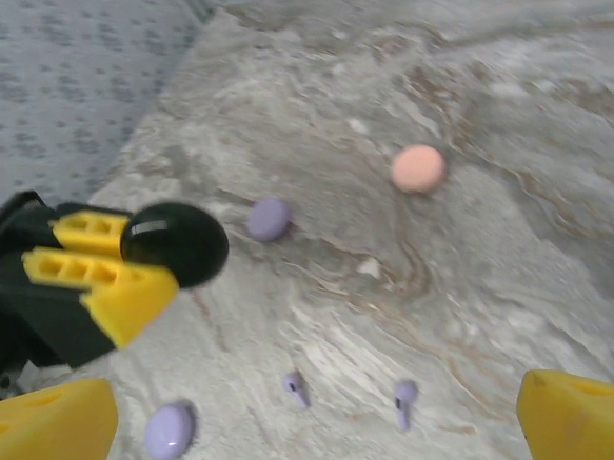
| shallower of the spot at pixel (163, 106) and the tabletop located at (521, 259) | tabletop located at (521, 259) |
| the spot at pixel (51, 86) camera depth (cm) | 66.3 |
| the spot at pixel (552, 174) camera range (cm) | 33.7 |
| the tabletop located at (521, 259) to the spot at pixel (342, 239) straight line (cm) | 16.0 |
